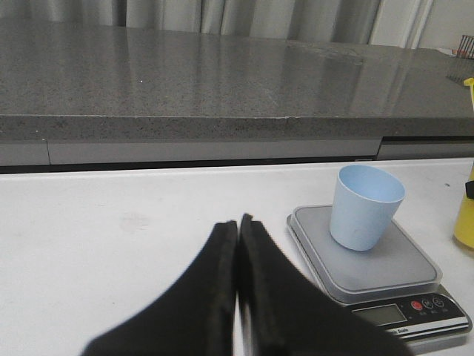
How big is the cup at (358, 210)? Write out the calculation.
True size ≈ 10.1 cm
Endpoints: (341, 244), (379, 169)
Apparent size = √((379 − 341)² + (244 − 169)²) = 84 px
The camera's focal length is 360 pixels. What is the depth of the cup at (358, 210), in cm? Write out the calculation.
Depth = focal length × true size ÷ apparent size = 360 × 10.1 ÷ 84 = 43.3 cm
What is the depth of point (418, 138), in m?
0.735
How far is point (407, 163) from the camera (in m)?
0.734
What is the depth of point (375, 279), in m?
0.403
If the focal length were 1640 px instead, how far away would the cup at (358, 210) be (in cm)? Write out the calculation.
Depth = focal length × true size ÷ apparent size = 1640 × 10.1 ÷ 84 = 197.2 cm
